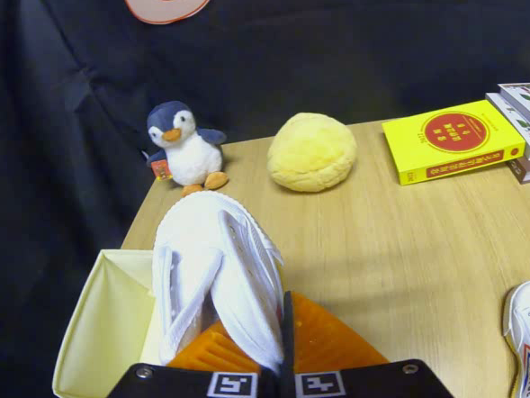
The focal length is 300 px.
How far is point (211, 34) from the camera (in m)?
0.647
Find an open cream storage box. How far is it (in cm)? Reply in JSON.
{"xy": [100, 329], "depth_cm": 27.0}
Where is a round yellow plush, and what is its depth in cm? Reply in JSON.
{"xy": [311, 151], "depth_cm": 48.1}
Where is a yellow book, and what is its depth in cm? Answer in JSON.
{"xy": [451, 140], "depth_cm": 47.8}
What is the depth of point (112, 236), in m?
0.954
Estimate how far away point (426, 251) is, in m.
0.387
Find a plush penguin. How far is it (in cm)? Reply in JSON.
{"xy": [185, 149], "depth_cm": 56.9}
